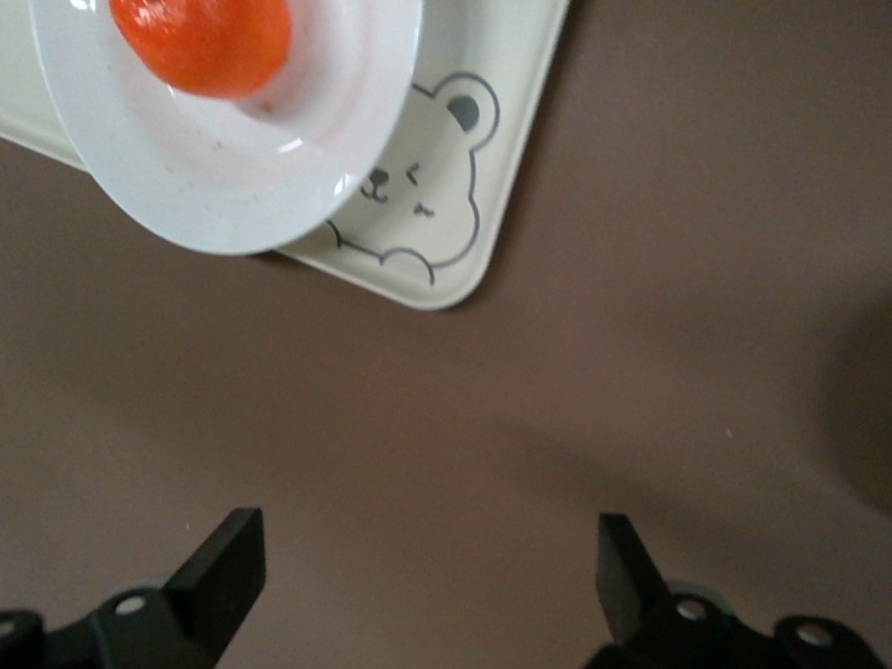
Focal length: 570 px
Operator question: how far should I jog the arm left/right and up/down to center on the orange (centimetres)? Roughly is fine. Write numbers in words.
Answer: Left: ten centimetres / up: seventeen centimetres.
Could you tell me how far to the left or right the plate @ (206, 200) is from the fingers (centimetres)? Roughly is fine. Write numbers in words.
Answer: Left: thirteen centimetres.
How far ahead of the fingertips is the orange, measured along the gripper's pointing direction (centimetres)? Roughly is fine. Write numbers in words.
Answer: Nine centimetres.
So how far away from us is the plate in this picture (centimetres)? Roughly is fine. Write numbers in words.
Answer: Thirty-one centimetres.
